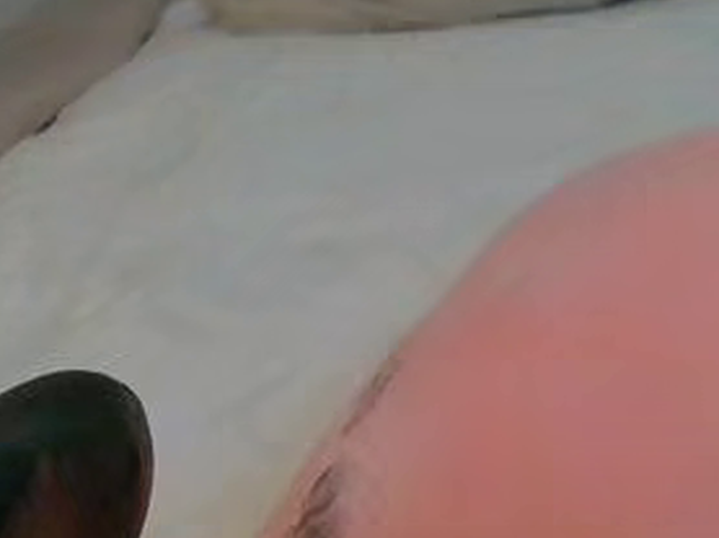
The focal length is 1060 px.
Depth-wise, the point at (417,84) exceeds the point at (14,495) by 83.9 cm.
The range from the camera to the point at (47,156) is 86.1 cm.
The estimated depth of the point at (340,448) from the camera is 27.0 cm.
